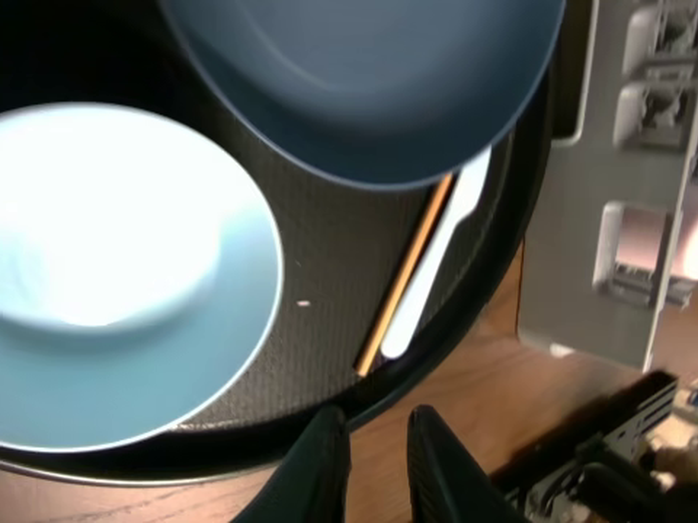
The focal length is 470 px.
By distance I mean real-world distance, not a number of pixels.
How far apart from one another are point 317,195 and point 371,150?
37 millimetres

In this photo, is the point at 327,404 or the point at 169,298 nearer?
the point at 169,298

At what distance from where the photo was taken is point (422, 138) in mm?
236

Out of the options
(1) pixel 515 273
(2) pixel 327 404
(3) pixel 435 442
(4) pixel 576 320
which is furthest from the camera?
(1) pixel 515 273

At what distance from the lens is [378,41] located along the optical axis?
23.5 centimetres

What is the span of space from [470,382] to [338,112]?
0.23 m

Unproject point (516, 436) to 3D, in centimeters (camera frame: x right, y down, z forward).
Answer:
(15.5, 16.2, 42.4)

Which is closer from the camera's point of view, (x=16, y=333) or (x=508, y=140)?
(x=16, y=333)

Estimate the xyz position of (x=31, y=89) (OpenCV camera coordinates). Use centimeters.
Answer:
(-11.2, -6.1, 17.3)

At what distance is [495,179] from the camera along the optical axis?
0.31 metres

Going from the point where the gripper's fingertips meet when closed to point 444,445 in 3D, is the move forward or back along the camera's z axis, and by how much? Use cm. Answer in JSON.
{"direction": "back", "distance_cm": 2.2}

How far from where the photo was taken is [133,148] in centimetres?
17.9

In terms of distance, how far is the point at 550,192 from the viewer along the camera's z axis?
0.32 meters

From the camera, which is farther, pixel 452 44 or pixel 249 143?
pixel 452 44

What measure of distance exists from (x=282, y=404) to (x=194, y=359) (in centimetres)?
7.9

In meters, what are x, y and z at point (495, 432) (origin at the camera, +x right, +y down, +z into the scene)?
(0.128, 0.149, 0.402)

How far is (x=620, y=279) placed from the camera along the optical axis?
30.2 centimetres

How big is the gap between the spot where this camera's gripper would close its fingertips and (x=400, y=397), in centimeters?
20.9

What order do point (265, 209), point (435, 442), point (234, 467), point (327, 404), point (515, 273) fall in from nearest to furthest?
point (435, 442), point (265, 209), point (234, 467), point (327, 404), point (515, 273)

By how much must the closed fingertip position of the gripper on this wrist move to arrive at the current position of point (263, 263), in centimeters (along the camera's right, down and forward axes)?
(-4.0, -3.3, 10.2)

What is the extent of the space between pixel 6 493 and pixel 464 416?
11.39 inches

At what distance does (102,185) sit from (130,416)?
0.295 feet

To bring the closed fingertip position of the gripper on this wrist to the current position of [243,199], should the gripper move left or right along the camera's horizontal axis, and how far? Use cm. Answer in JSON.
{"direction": "left", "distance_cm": 4.5}

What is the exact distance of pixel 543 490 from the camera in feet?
1.39

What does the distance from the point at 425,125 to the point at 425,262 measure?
83 millimetres

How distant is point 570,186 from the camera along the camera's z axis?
12.06 inches

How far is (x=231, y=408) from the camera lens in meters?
0.25
